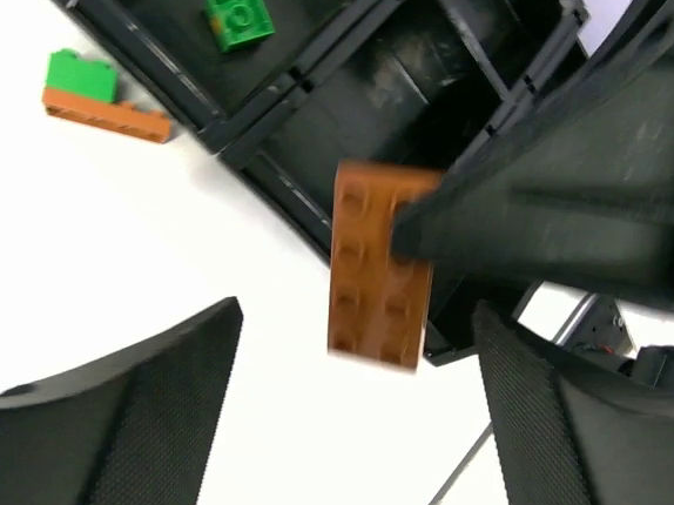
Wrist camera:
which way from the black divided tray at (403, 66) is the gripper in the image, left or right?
Left
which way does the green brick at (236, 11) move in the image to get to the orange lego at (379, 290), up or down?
Down
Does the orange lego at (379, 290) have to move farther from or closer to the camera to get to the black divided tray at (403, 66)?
Farther
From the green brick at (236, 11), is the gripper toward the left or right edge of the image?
Right
